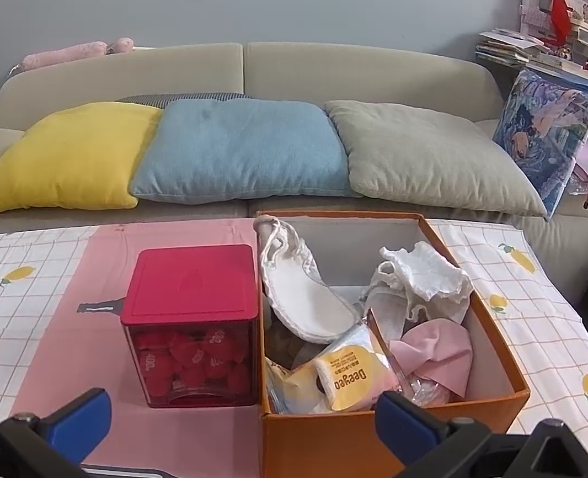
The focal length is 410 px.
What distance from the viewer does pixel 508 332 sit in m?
0.513

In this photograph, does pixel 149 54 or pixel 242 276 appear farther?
pixel 149 54

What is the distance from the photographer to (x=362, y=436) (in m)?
0.282

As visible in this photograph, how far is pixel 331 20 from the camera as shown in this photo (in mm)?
1472

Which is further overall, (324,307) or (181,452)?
(324,307)

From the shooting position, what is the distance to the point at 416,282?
414mm

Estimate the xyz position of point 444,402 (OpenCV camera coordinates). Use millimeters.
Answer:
(155, 157, 373)

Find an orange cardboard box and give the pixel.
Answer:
(384, 442)

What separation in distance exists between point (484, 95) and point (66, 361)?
1.622 meters

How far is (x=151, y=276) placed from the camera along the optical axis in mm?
388

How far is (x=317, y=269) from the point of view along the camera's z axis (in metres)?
0.565

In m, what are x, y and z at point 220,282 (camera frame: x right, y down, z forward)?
(-0.069, 0.040, 0.384)

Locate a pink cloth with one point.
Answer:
(439, 354)

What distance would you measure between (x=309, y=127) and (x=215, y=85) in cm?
62.4

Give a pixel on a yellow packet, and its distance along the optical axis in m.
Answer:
(351, 376), 0.332 m

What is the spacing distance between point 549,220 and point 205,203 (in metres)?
0.818

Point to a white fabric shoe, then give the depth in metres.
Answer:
(301, 288), 0.451 metres

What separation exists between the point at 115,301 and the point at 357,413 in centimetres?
40.0

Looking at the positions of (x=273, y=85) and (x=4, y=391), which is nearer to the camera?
(x=4, y=391)

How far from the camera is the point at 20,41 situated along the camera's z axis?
1334mm

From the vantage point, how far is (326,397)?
311mm
